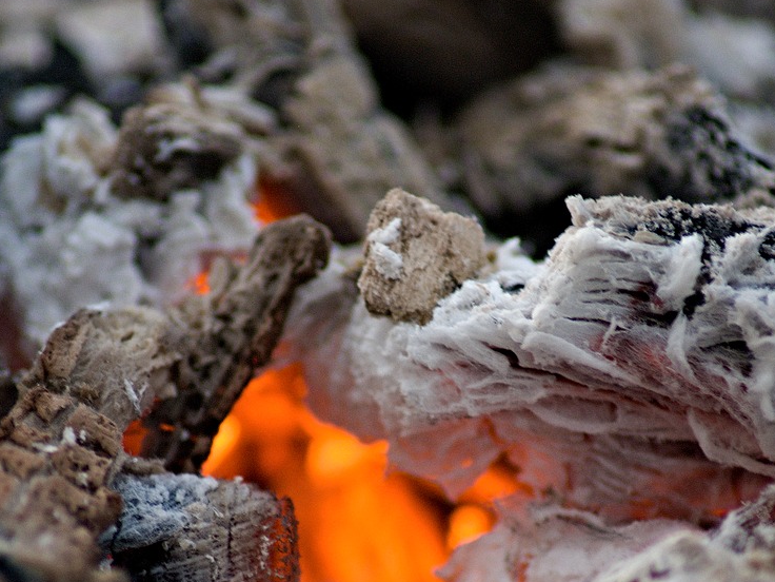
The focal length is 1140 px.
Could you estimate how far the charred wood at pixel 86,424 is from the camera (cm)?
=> 12.7
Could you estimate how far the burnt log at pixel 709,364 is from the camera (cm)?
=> 12.5
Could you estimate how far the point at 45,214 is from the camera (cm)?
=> 16.8
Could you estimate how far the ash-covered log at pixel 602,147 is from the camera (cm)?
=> 17.9
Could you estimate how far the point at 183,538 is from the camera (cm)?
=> 13.0
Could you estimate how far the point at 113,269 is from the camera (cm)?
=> 16.2
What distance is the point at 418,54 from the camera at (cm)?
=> 21.9
